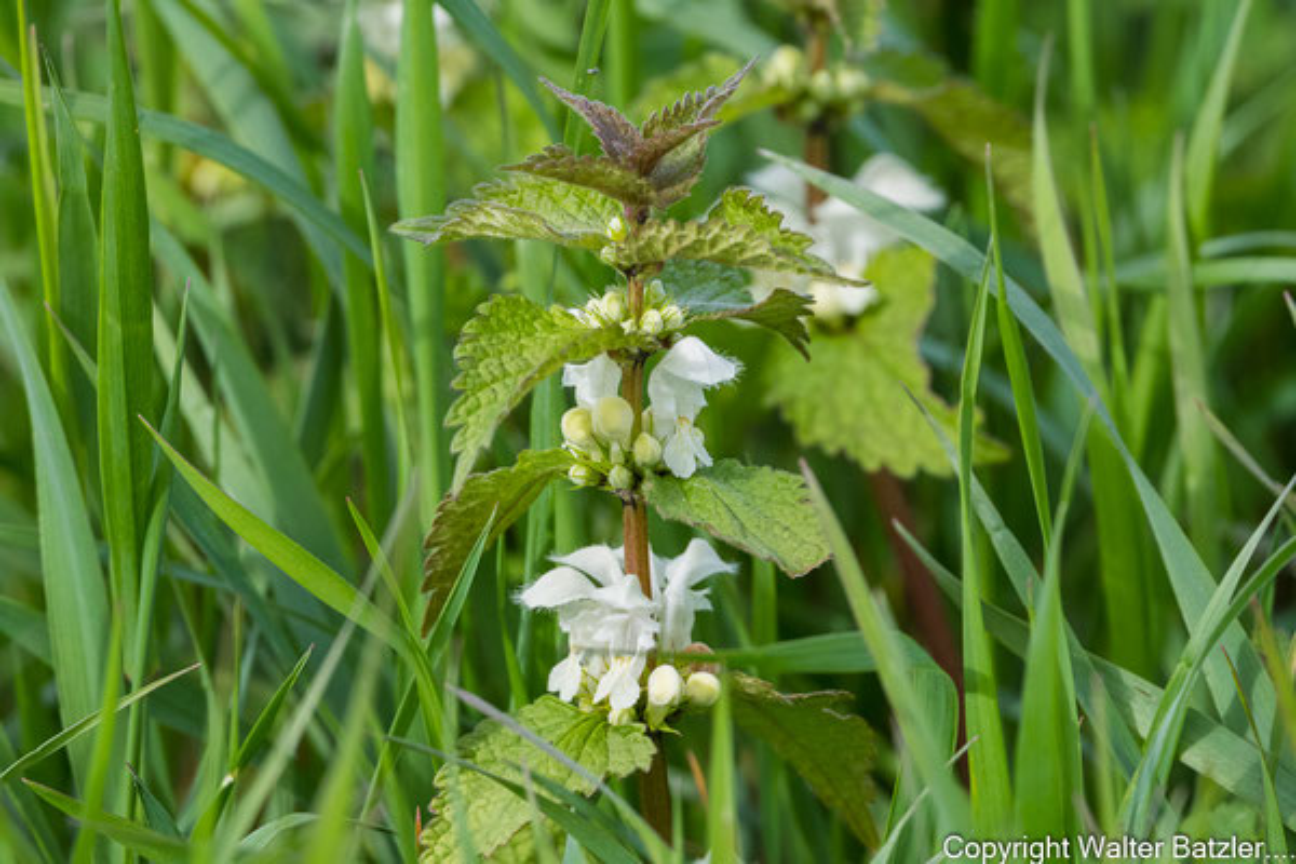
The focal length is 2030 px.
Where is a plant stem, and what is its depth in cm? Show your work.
Pixel: (884, 482)
Edges: (813, 22), (962, 690)
Apparent size = √((962 − 813)² + (690 − 22)²) = 684 px
Real size ≈ 16.3 cm
Distance = focal length × real size / apparent size = 2030 × 16.3 / 684 = 48.4 cm
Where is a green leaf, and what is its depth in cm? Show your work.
Pixel: (871, 379)
Edges: (852, 459), (906, 247)
Apparent size = √((906 − 852)² + (459 − 247)²) = 219 px
Real size ≈ 5.1 cm
Distance = focal length × real size / apparent size = 2030 × 5.1 / 219 = 47.3 cm
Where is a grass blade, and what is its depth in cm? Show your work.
Pixel: (1189, 376)
Edges: (1176, 139), (1210, 567)
Apparent size = √((1210 − 1176)² + (567 − 139)²) = 429 px
Real size ≈ 9.8 cm
Distance = focal length × real size / apparent size = 2030 × 9.8 / 429 = 46.4 cm
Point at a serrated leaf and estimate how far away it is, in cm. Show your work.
Pixel: (729, 240)
Edges: (612, 247), (854, 281)
Apparent size = √((854 − 612)² + (281 − 247)²) = 244 px
Real size ≈ 4.1 cm
Distance = focal length × real size / apparent size = 2030 × 4.1 / 244 = 34.1 cm
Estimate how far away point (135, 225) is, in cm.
39.1
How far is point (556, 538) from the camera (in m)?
0.416
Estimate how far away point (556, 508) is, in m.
0.414
